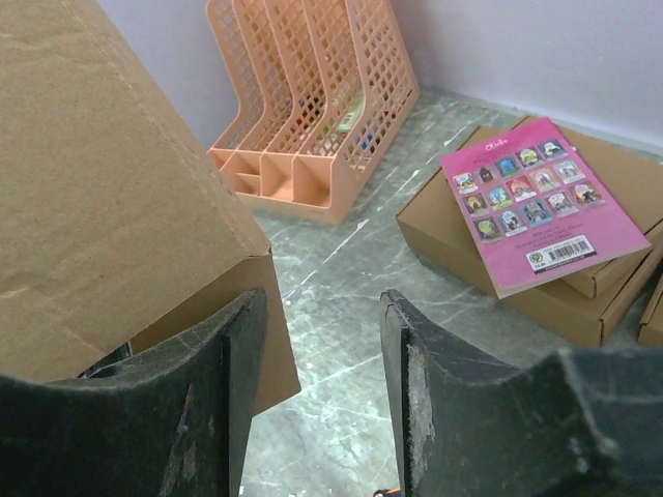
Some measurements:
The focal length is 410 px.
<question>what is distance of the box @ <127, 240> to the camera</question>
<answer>4.5 in</answer>
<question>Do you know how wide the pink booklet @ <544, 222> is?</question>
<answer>5.1 in</answer>
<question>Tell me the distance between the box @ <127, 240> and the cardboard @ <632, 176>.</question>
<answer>17.2 in</answer>
